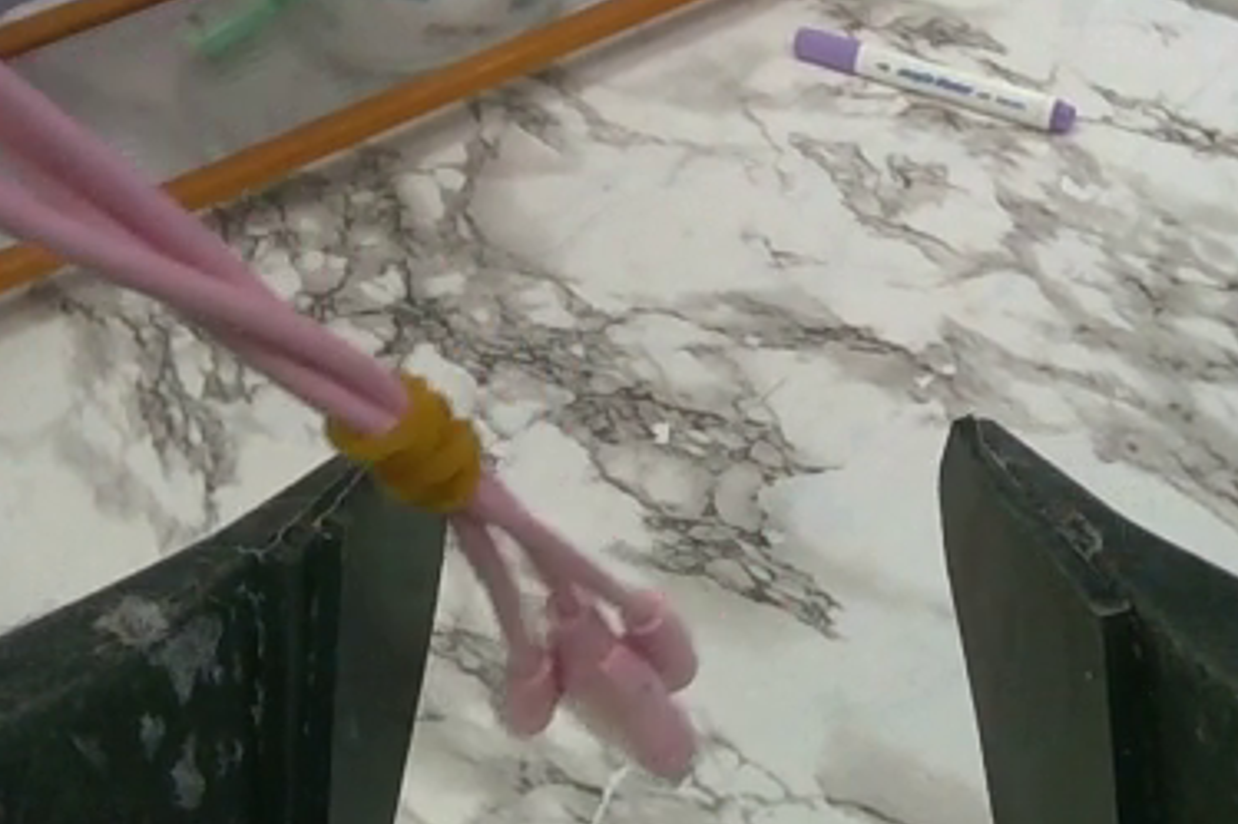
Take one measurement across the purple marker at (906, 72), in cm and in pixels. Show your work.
Physical span ≈ 12.3 cm
Endpoints: (794, 40), (1071, 120)
Span in pixels = √((1071 - 794)² + (120 - 40)²) = 288 px
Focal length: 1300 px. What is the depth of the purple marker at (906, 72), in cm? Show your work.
Depth = focal length × physical span / span in pixels = 1300 × 12.3 / 288 = 55.5 cm
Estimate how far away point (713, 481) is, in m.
0.405
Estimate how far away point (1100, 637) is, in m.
0.085
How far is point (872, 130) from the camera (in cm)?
51.6
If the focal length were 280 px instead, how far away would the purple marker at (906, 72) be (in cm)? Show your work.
Depth = focal length × physical span / span in pixels = 280 × 12.3 / 288 = 12.0 cm
